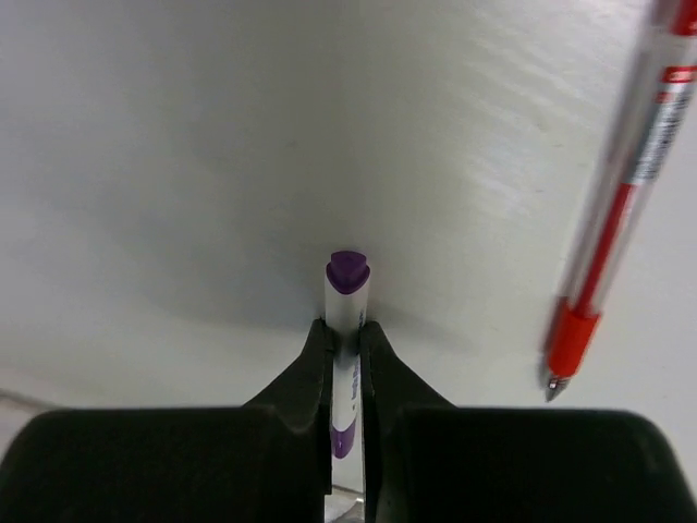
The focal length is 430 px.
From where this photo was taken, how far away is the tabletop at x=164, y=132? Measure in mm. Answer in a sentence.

Relative to the camera, the tabletop at x=164, y=132 sits at a depth of 106 millimetres.

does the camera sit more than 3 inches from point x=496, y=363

yes

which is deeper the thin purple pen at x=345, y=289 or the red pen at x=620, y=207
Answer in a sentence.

Depth comparison of the thin purple pen at x=345, y=289 and the red pen at x=620, y=207: the farther is the thin purple pen.

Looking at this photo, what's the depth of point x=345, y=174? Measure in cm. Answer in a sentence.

From where the picture was taken, point x=345, y=174 is about 11.0 centimetres away.

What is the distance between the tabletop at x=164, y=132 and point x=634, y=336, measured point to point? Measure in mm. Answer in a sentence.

Point x=634, y=336 lies at a distance from the tabletop at x=164, y=132 of about 156 millimetres.

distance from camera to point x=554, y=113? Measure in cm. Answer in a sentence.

Seen from the camera, point x=554, y=113 lies at a depth of 9.4 centimetres.

